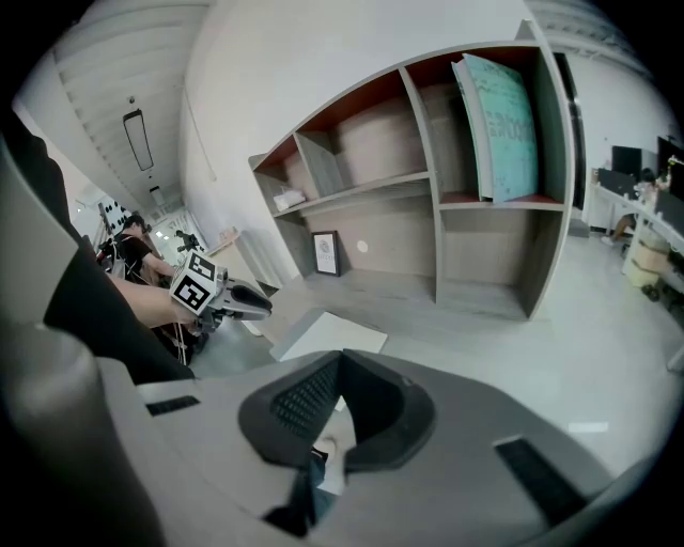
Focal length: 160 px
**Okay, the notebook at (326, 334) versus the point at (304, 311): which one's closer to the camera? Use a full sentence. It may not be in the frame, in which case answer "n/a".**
Looking at the notebook at (326, 334) and the point at (304, 311), what sits nearer the lens is the notebook at (326, 334).

